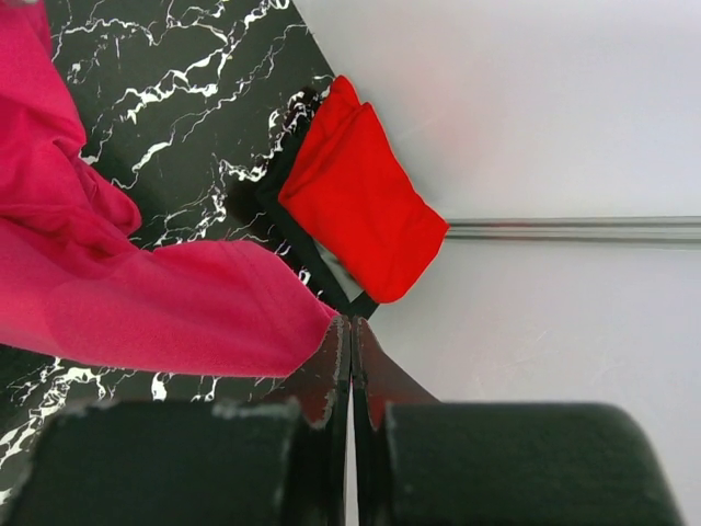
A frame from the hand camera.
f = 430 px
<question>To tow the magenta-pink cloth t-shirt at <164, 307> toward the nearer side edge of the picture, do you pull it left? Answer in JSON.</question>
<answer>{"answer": "yes"}</answer>
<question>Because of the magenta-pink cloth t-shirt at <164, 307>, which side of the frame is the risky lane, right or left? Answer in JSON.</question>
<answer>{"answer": "left"}</answer>
